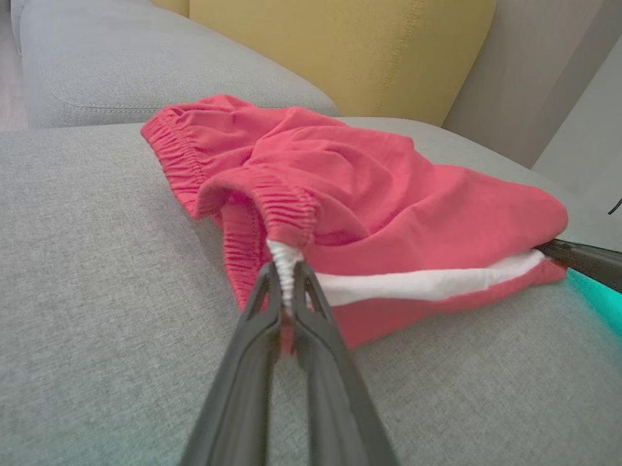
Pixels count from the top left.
Question: Need the closer of the surface at (535,407) and the surface at (552,205) to the camera.
Answer: the surface at (535,407)

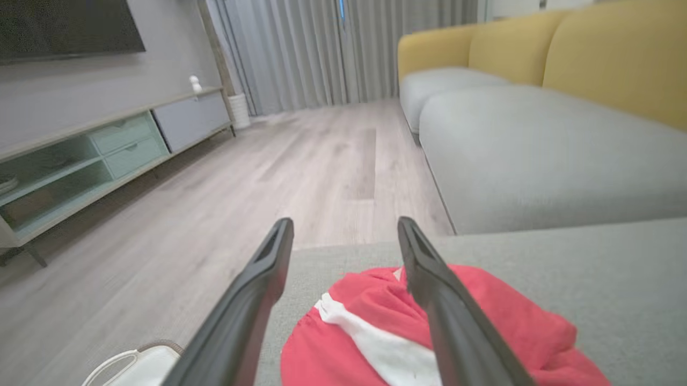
Question: Need the closer of the surface at (556,289) and the garment located at (523,325) to the camera.
Answer: the garment located at (523,325)

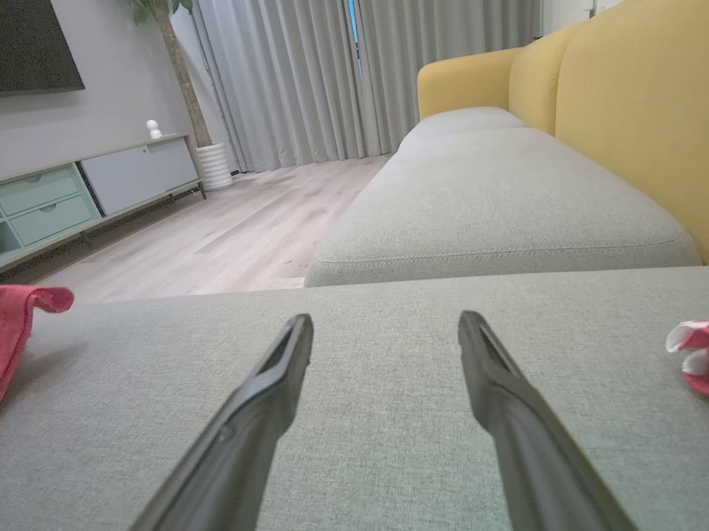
Question: Need the closer of the surface at (97,475) and the TV cabinet located at (48,200) to the camera.
Answer: the surface at (97,475)

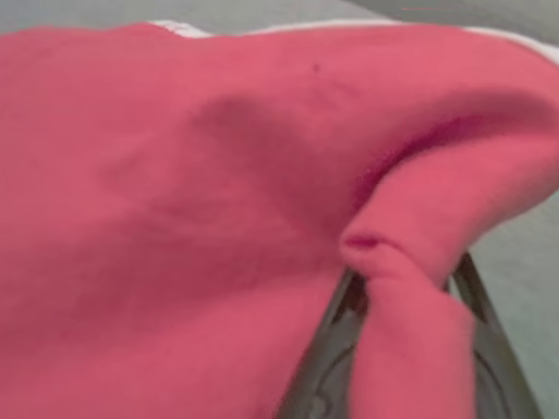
Question: Need the closer of the surface at (35,15) and the surface at (244,3) to the camera.
Answer: the surface at (35,15)

